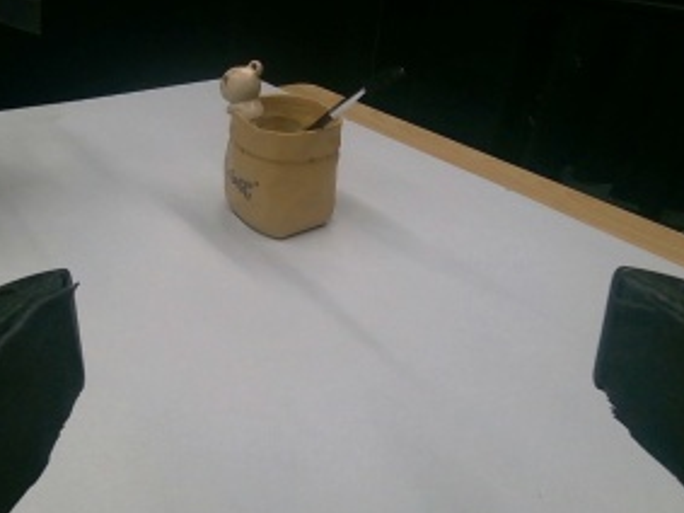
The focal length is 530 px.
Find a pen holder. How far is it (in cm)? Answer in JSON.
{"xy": [281, 156], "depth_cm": 32.7}
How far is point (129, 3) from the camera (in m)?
1.057
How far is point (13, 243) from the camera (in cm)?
33.9
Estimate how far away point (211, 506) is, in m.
0.199
